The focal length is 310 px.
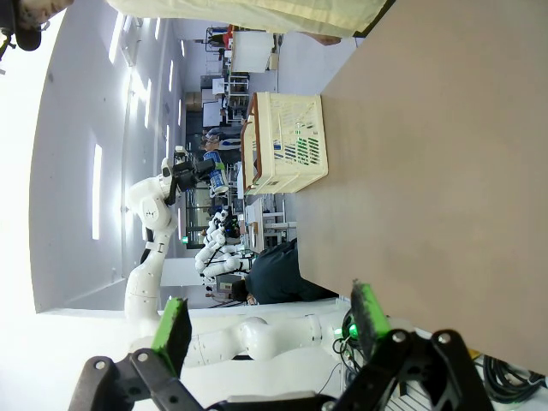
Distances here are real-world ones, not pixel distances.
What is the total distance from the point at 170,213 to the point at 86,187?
235.7 cm

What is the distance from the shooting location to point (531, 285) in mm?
259

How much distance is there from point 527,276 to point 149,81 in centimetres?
529.4

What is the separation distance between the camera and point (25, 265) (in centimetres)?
169.7

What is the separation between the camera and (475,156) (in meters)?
0.35

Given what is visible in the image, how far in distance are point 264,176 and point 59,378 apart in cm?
208.0

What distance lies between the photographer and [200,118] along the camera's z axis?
205.00 inches

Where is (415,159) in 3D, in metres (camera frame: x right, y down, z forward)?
(0.240, -0.087, 0.484)

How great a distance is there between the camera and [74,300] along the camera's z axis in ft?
7.63

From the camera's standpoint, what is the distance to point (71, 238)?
2383 millimetres

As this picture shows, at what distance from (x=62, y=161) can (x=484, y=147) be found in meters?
2.91

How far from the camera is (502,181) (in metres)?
0.31

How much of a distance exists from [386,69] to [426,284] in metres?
0.41

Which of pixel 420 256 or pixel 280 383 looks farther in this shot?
pixel 280 383

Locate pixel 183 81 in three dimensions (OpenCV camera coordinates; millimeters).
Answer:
(-1660, -2359, 5143)

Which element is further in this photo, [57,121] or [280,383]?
[57,121]

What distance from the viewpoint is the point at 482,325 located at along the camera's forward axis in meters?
0.33

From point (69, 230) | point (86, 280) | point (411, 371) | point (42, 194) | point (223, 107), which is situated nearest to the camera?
point (411, 371)

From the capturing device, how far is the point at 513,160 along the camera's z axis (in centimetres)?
28.6

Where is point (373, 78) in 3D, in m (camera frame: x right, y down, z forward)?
(0.209, -0.279, 0.588)

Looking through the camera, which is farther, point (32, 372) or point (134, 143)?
point (134, 143)

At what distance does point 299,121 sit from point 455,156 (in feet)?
1.79

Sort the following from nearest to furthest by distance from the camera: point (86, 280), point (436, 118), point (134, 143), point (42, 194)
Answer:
point (436, 118) → point (42, 194) → point (86, 280) → point (134, 143)
